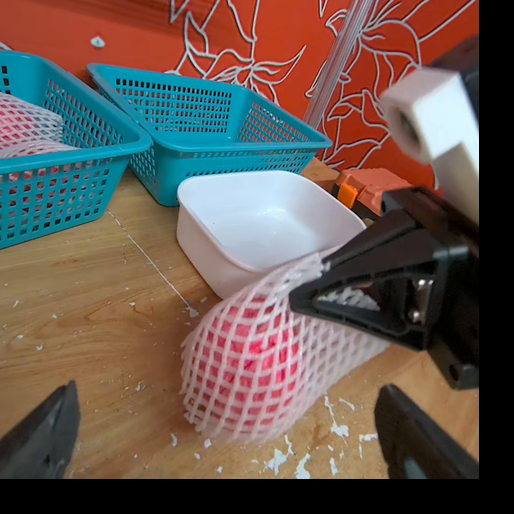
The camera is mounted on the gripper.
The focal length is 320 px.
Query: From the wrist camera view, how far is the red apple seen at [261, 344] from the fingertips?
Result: 8.0 centimetres
